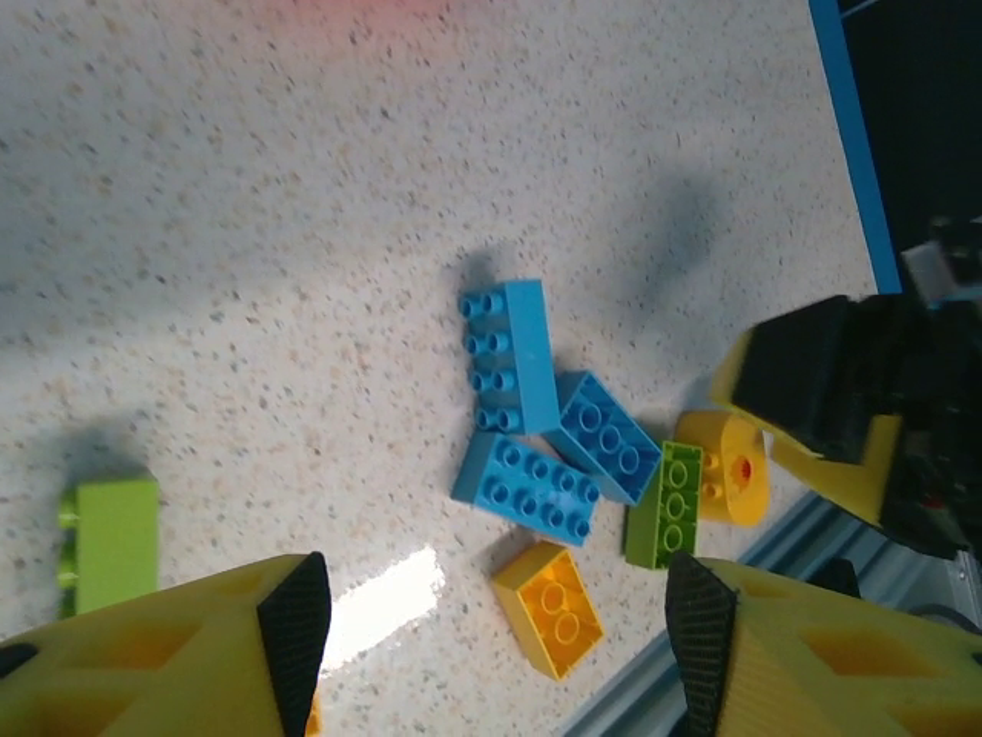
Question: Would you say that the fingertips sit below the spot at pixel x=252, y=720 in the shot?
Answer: No.

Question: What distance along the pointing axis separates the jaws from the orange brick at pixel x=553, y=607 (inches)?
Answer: 4.6 inches.

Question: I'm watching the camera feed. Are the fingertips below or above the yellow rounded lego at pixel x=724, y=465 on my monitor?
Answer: Below.

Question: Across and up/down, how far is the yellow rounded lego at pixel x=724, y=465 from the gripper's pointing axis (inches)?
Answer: 4.7 inches right; 4.6 inches down.

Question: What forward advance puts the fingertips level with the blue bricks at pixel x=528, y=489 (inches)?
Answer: 5.4 inches.

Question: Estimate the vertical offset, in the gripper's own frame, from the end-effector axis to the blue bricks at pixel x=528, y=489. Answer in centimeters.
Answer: 9.0 centimeters down.

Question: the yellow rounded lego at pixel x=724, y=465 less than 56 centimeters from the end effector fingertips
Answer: Yes.

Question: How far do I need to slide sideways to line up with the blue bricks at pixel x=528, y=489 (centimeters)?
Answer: 1.2 centimeters right.

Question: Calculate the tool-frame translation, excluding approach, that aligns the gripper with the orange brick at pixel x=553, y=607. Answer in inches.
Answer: 0.9 inches right; 5.4 inches down.

